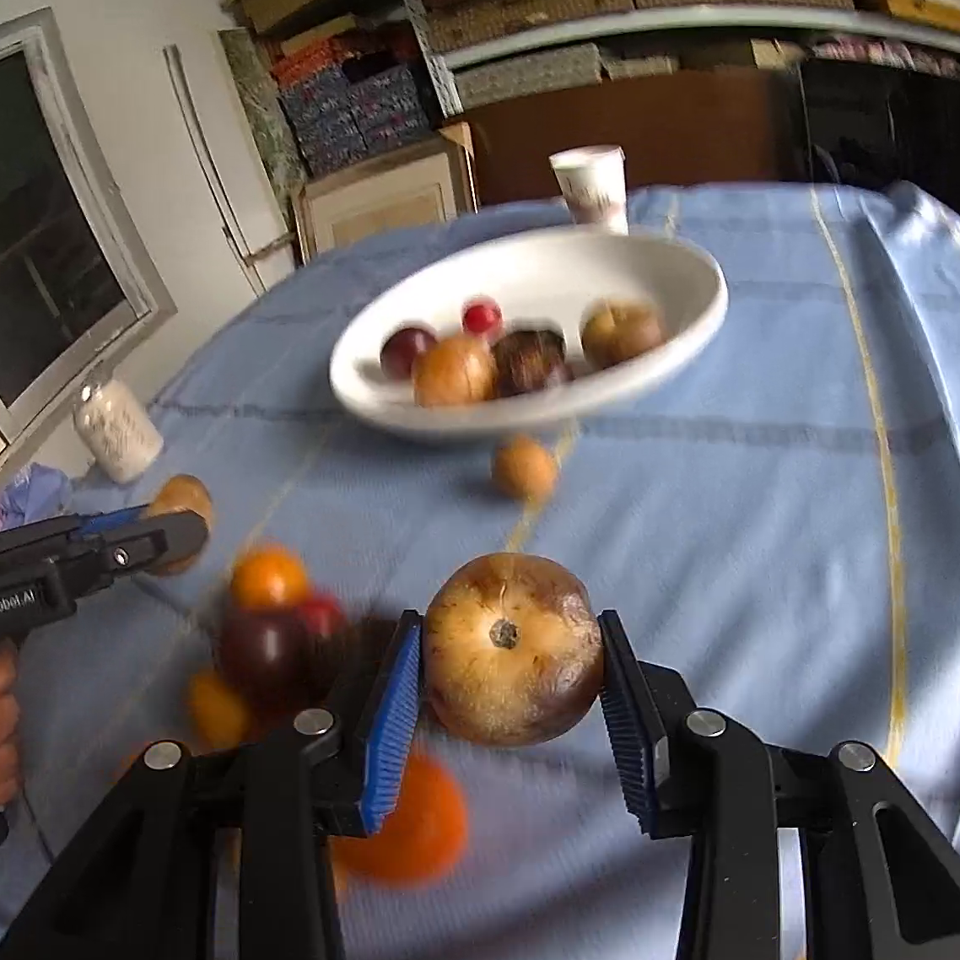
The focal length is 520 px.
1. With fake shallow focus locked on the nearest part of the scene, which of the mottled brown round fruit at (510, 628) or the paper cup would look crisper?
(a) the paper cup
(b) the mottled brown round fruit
b
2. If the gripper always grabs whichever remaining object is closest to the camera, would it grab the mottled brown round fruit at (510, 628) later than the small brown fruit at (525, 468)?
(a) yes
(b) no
b
